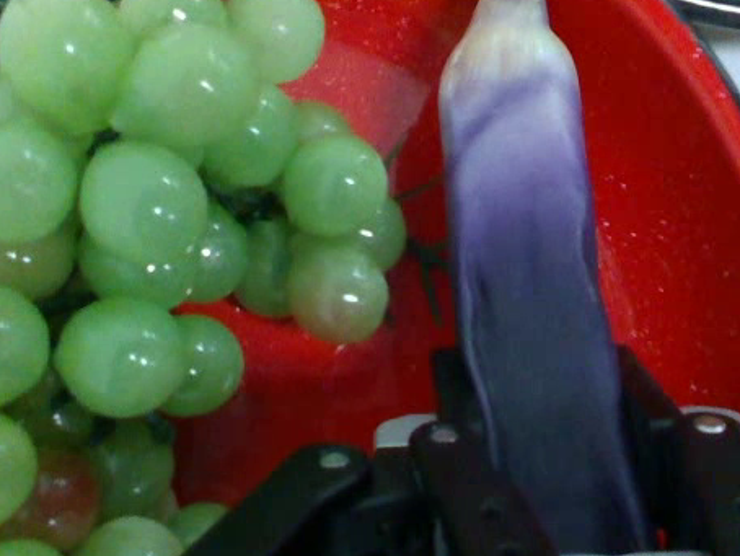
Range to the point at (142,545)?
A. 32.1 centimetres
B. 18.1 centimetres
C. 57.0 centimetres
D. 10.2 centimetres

B. 18.1 centimetres

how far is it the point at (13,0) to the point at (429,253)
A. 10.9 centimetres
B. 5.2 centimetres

A. 10.9 centimetres

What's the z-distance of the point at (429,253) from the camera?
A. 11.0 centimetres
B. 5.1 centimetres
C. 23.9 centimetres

C. 23.9 centimetres

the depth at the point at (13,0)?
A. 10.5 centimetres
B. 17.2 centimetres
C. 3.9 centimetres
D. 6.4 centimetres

B. 17.2 centimetres

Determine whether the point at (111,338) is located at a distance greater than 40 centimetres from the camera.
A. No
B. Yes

A. No

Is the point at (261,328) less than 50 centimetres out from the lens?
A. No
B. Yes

B. Yes

